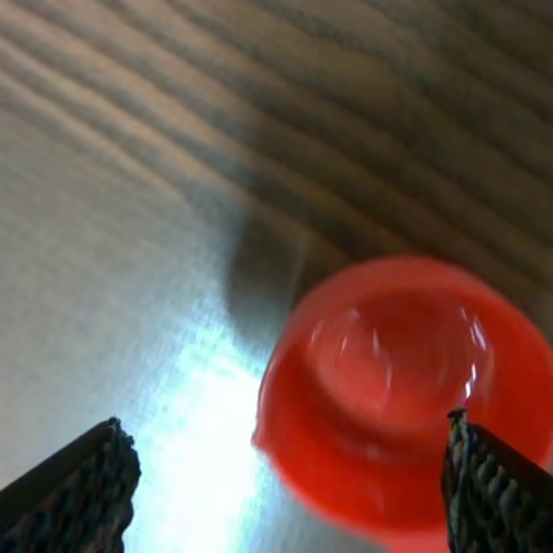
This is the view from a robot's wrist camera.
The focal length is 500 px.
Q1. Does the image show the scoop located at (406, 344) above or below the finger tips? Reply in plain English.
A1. The scoop located at (406, 344) appears above the finger tips in the image.

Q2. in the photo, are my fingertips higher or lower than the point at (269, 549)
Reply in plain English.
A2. The fingertips are higher in the photo.

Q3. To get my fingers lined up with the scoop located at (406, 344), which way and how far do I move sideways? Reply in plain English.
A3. From here, 3.0 cm right.

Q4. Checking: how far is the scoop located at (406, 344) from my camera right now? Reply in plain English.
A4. Somewhere near 12.5 cm.

